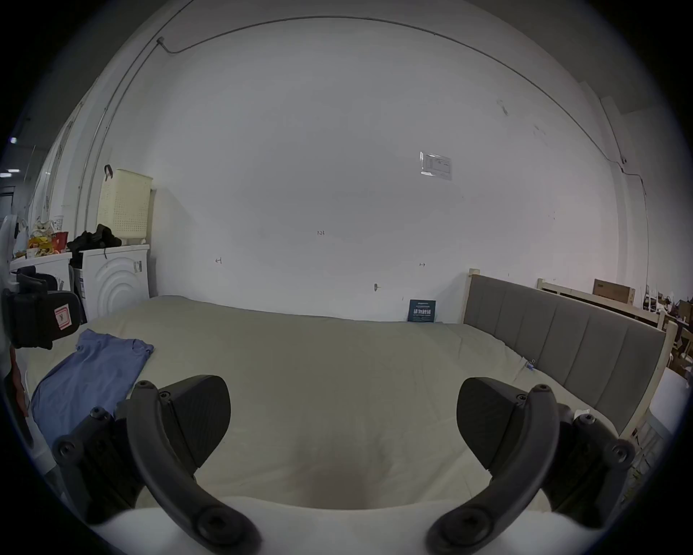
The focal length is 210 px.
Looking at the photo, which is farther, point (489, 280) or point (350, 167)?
point (350, 167)

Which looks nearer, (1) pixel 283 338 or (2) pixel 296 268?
(1) pixel 283 338

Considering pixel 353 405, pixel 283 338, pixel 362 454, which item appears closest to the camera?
pixel 362 454

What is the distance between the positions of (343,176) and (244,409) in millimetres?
1165

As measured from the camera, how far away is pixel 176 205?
1063 mm

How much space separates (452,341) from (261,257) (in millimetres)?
1113

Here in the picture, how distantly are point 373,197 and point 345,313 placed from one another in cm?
69.6

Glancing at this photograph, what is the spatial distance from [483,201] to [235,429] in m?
1.655

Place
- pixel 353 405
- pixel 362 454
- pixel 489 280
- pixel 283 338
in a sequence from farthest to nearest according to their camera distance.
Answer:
1. pixel 489 280
2. pixel 283 338
3. pixel 353 405
4. pixel 362 454

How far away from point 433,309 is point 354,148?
110.2 centimetres

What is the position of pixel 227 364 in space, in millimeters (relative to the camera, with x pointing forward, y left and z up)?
(539, 374, -271)

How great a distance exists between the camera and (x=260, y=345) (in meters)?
0.708

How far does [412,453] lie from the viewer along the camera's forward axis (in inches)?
11.97

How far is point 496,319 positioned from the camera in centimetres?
82.4

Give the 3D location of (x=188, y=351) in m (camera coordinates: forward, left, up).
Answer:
(0.543, 0.549, -0.255)

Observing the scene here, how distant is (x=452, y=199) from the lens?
3.712ft

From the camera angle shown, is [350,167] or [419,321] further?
[419,321]

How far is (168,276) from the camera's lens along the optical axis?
3.692 ft

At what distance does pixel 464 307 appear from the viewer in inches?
45.48

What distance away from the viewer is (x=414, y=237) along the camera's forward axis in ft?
3.791

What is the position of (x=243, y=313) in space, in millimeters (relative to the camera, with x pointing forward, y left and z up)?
(1024, 565, -194)

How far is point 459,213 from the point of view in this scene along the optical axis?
3.753ft

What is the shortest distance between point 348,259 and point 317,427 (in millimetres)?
902
